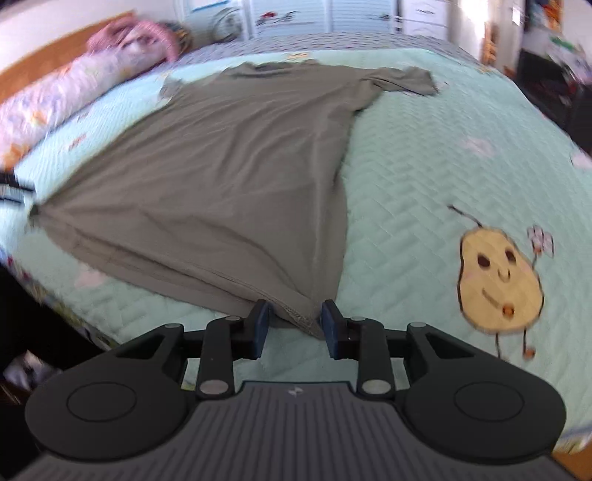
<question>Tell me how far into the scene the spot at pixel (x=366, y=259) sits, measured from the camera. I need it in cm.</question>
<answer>That's 19 centimeters.</answer>
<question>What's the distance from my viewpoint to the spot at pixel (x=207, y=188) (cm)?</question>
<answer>About 26 centimeters.</answer>
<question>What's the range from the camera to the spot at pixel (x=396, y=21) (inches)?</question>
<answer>Around 64 inches.</answer>
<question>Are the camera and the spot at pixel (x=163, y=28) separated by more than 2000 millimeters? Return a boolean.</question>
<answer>false</answer>
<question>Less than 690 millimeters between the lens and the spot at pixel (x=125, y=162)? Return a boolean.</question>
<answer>true</answer>
